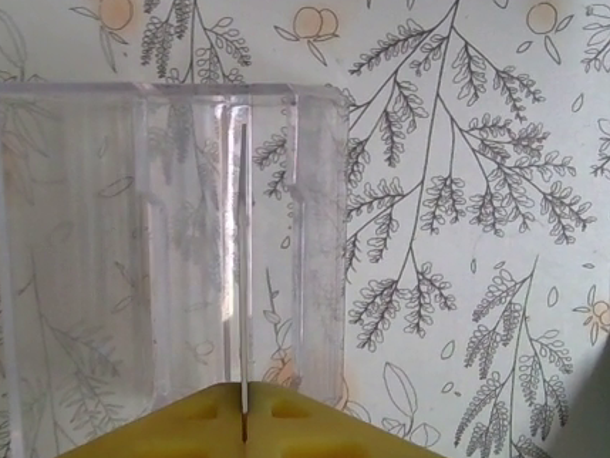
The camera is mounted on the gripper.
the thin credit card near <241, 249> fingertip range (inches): 3.4
